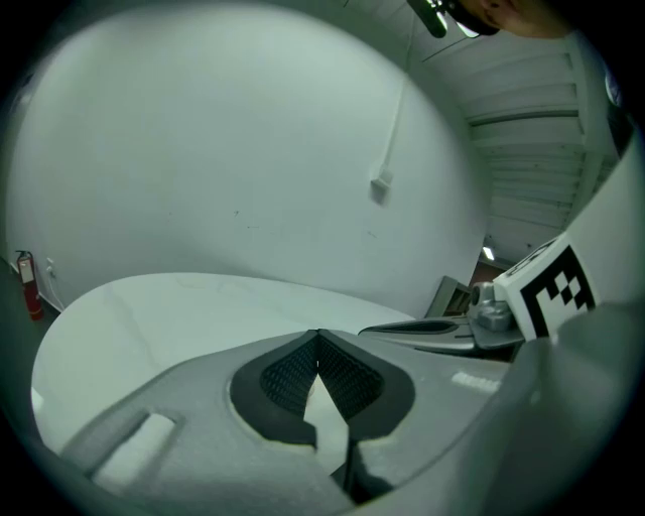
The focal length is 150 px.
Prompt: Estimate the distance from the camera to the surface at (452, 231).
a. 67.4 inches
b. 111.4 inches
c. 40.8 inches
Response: c

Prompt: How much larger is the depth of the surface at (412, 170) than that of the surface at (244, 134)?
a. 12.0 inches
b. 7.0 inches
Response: a

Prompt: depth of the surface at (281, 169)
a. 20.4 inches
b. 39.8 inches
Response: a

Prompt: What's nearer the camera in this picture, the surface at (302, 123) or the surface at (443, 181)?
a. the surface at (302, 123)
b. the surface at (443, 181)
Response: a

